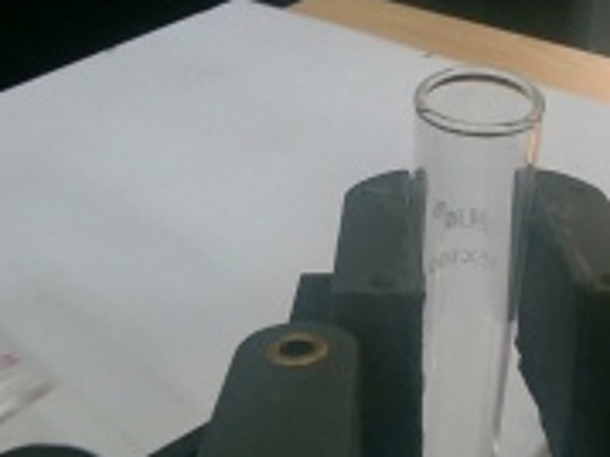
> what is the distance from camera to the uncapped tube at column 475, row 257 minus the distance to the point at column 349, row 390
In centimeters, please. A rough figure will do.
2 cm
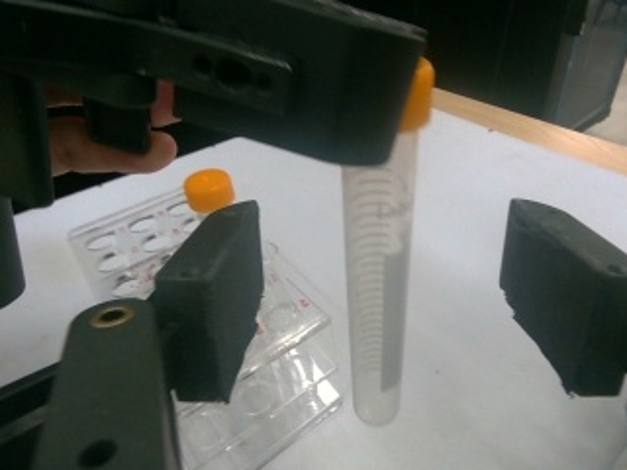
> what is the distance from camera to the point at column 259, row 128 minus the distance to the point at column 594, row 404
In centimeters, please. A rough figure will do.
-14 cm
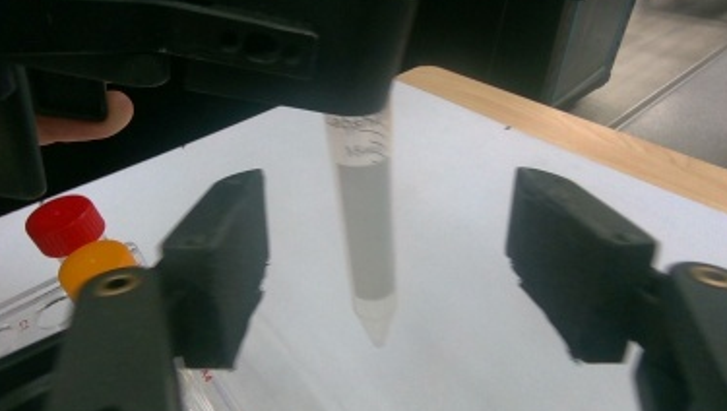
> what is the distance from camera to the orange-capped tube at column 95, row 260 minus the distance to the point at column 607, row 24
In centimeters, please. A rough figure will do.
-146 cm
